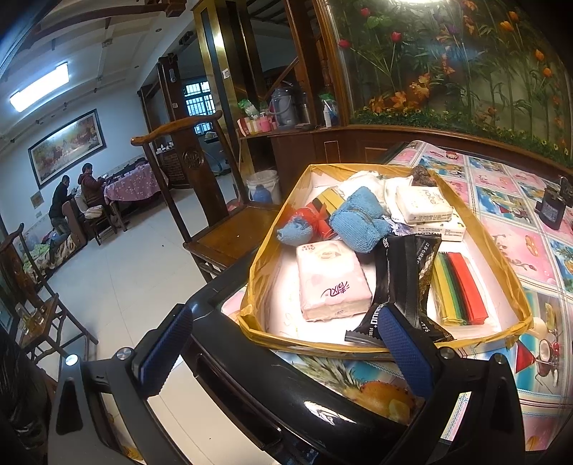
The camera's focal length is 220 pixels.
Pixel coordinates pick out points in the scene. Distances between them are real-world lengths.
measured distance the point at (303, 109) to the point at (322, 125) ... 21.4 cm.
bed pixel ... Not in frame.
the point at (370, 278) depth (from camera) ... 19.7 cm.
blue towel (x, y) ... (358, 222)
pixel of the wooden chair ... (229, 233)
